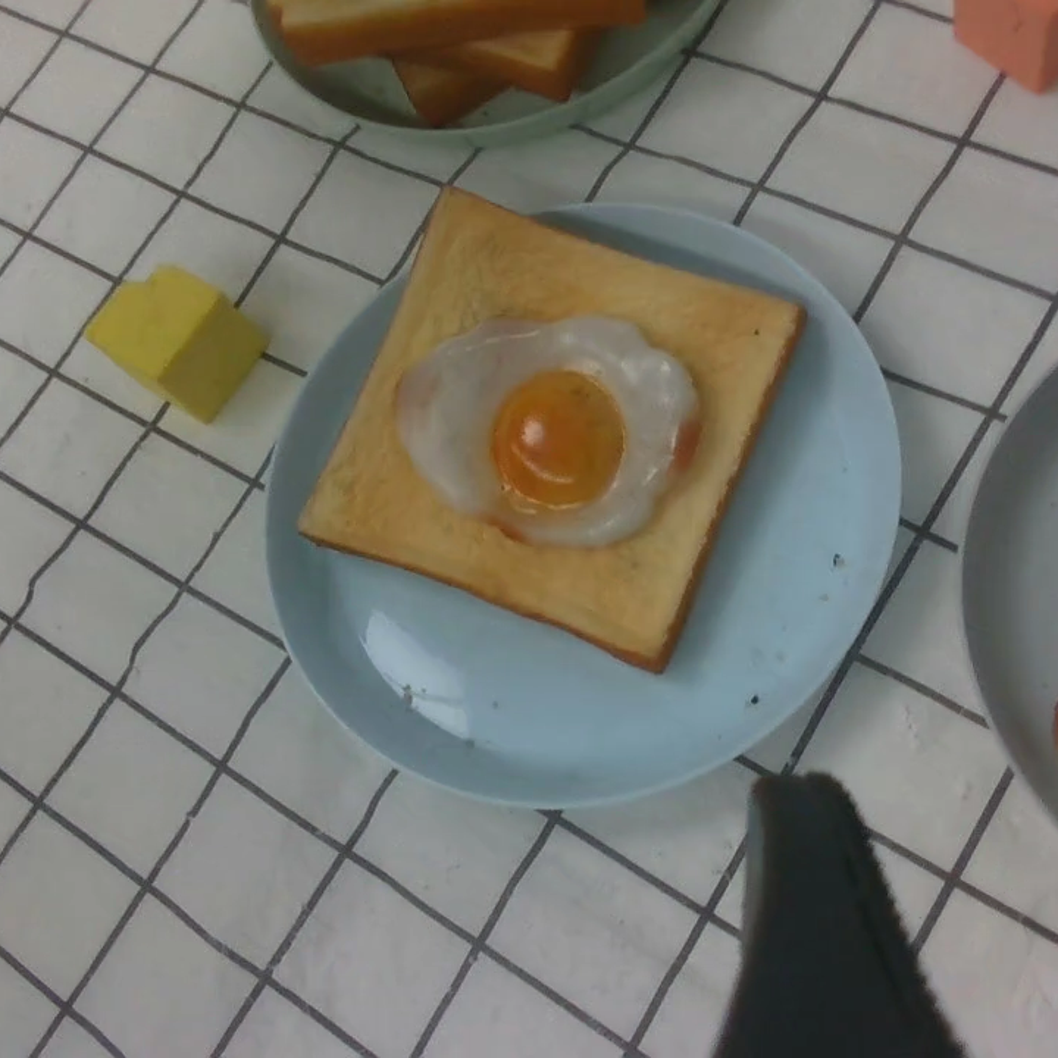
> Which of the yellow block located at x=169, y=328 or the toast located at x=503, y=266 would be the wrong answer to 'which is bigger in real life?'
the yellow block
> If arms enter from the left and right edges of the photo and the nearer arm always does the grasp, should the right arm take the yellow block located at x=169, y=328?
no
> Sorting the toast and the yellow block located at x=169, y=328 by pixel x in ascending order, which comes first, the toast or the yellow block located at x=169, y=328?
the yellow block
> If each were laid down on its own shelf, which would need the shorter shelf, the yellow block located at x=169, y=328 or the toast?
the yellow block
